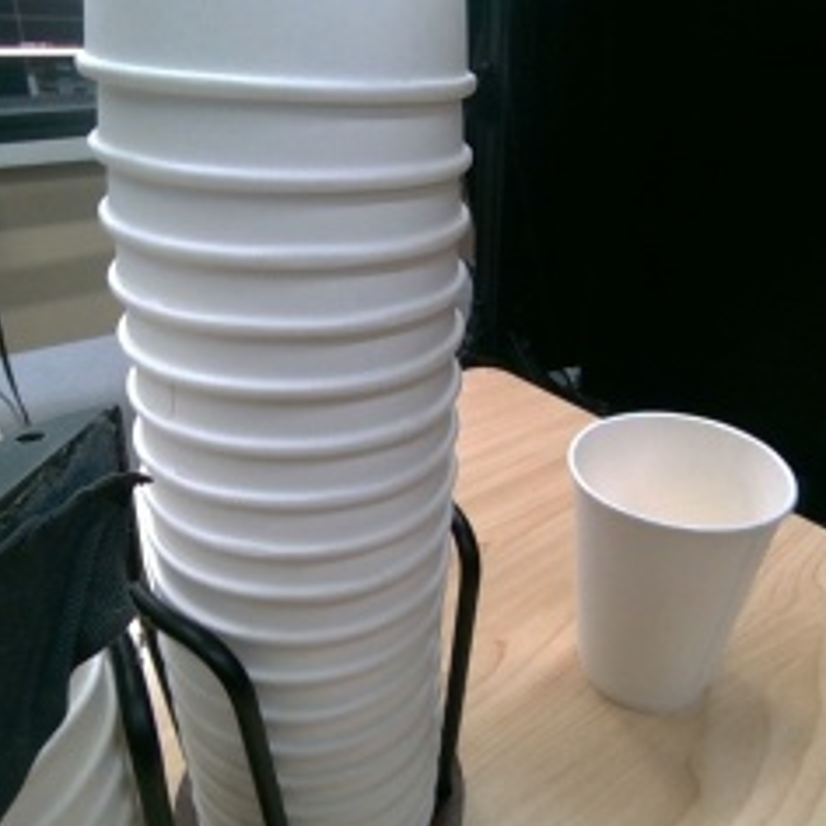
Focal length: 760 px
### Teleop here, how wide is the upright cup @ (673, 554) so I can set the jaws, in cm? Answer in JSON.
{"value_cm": 6.9}

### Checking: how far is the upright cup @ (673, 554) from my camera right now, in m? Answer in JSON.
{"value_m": 0.277}

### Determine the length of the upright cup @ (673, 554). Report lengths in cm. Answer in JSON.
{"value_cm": 12.8}

